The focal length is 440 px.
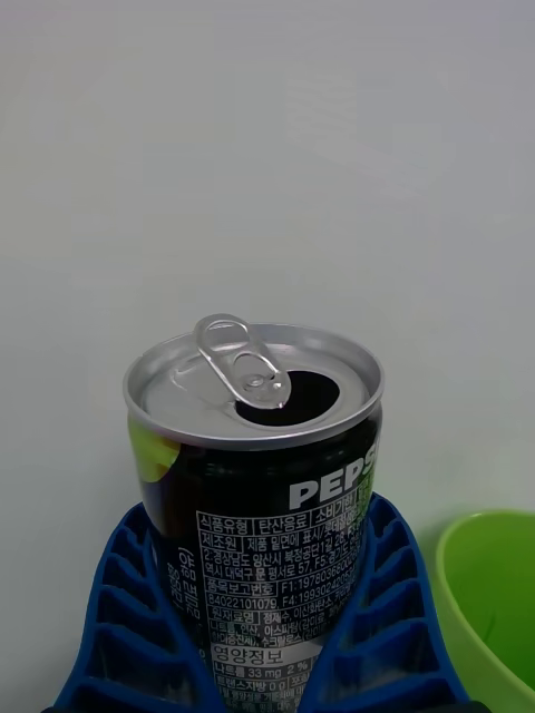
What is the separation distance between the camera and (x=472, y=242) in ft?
0.78

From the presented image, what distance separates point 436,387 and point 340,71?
0.18 metres

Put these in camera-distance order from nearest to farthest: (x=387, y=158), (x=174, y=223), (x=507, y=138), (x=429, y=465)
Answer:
1. (x=174, y=223)
2. (x=387, y=158)
3. (x=507, y=138)
4. (x=429, y=465)

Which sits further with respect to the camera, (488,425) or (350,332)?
(488,425)

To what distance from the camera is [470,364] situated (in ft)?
0.92

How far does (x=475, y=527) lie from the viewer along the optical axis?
0.33 meters

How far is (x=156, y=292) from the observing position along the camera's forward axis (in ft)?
0.56

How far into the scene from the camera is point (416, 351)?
251 mm

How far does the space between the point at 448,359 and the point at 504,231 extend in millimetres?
79

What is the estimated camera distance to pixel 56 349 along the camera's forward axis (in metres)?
0.16

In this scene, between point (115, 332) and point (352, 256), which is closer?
point (115, 332)

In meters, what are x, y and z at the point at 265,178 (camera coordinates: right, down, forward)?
(0.000, -0.071, 0.173)

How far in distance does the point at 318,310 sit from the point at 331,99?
8.8cm

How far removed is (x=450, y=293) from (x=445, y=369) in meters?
0.05

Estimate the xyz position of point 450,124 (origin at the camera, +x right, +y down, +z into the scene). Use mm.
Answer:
(86, -110, 203)

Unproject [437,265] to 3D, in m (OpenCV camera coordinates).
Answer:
(0.092, -0.050, 0.233)

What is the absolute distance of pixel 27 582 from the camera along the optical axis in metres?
0.20

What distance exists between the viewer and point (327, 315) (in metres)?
0.21

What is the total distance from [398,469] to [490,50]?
0.761 feet

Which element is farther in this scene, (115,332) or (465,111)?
(465,111)

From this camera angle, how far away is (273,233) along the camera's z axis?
18.3 cm

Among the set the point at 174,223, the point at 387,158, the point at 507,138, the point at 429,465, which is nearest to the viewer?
the point at 174,223

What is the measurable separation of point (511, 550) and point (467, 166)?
28.9 centimetres
